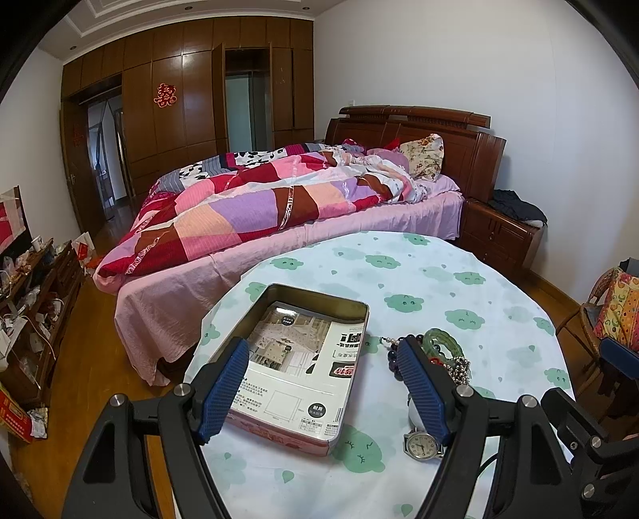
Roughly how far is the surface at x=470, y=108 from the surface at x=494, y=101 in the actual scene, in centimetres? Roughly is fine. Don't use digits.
twenty-three centimetres
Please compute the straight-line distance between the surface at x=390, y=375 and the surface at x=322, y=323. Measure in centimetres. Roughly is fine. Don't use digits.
twelve centimetres
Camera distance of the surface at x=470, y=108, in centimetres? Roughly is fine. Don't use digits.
one hundred twenty-nine centimetres
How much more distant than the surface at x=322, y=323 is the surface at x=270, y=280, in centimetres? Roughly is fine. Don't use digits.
eight centimetres
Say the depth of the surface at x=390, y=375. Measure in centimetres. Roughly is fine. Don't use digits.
twenty-eight centimetres
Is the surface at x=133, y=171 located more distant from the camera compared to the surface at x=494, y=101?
yes
